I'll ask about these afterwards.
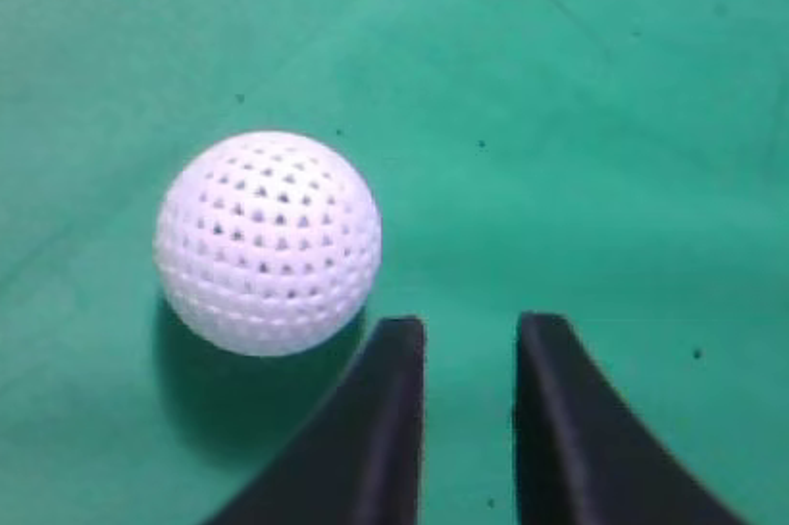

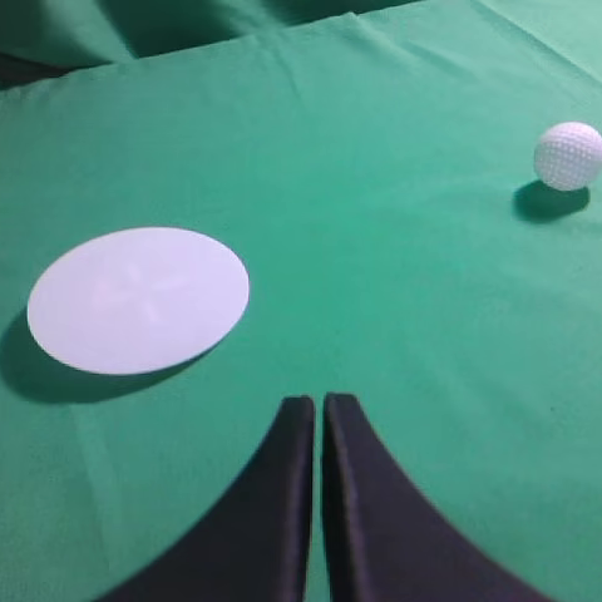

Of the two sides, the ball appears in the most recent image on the right.
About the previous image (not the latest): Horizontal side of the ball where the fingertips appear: right
